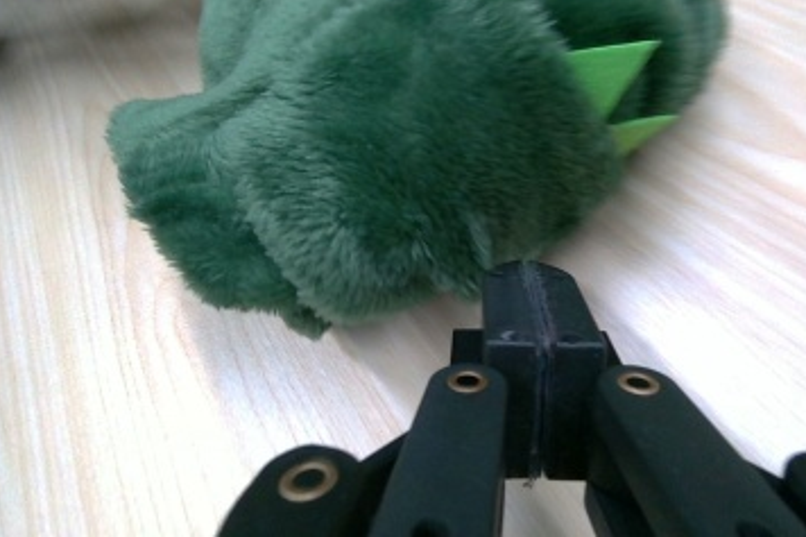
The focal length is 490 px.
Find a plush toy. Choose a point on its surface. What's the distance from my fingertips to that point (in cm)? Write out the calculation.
Where the fingertips would meet: pixel (513, 293), depth ~ 11.2 cm
Plush toy: pixel (392, 139), depth ~ 10.6 cm
Ahead = object depth - fingertip depth = 10.6 - 11.2 = -0.6 cm
Right of the fingertips ~ -2.6 cm
Down from the fingertips ~ -3.4 cm
Distance = sqrt(ahead**2 + right**2 + down**2) = sqrt((-0.6)**2 + (-2.6)**2 + (-3.4)**2) = 4.3 cm
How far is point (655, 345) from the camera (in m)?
0.12
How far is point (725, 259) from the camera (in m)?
0.13
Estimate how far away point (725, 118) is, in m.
0.15
